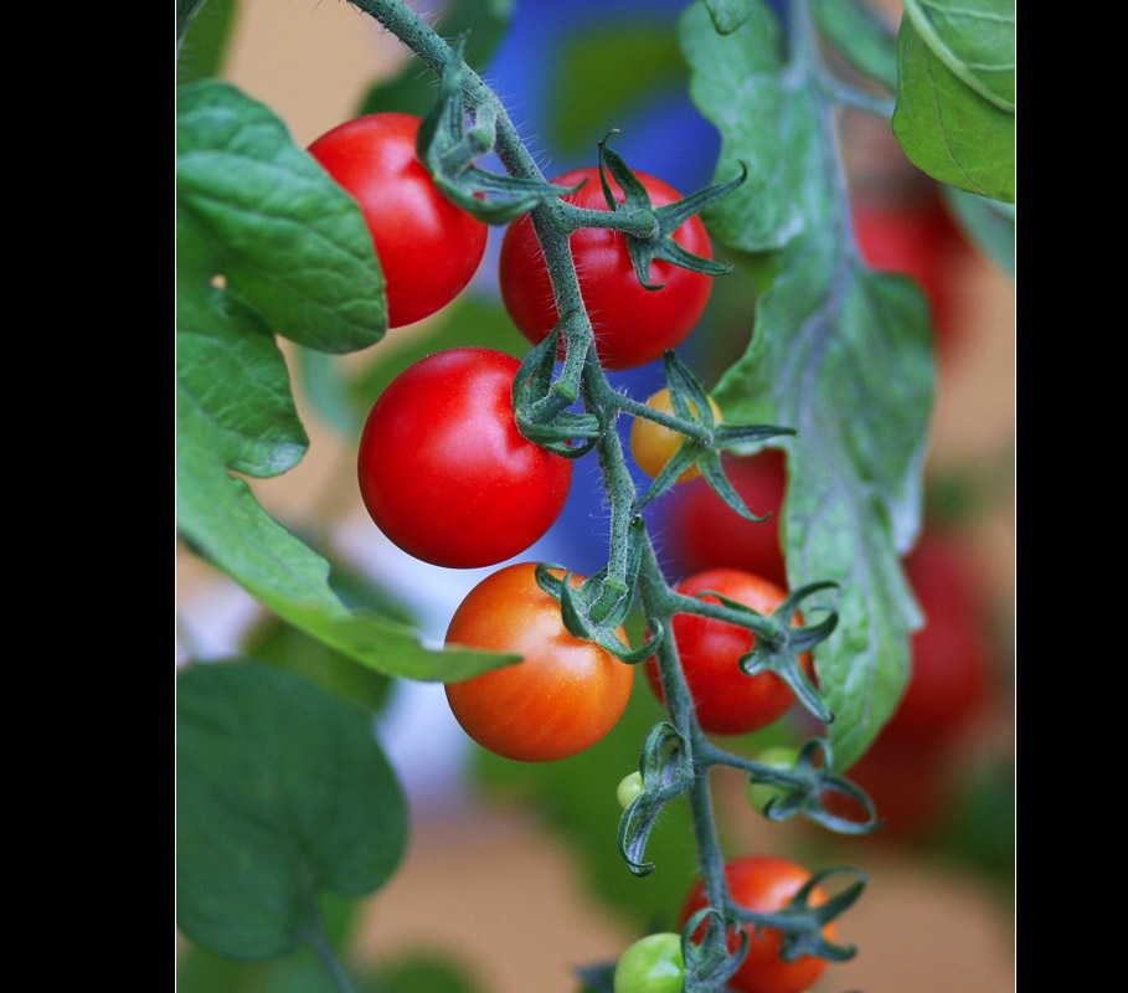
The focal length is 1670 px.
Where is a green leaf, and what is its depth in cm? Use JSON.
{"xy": [290, 564], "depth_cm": 20.2}
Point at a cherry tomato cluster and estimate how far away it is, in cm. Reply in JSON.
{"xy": [478, 441], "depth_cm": 21.2}
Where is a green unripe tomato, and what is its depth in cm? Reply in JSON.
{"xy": [774, 762], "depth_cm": 24.8}
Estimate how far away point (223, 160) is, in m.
0.203
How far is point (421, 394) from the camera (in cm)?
21.6
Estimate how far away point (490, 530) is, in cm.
21.4
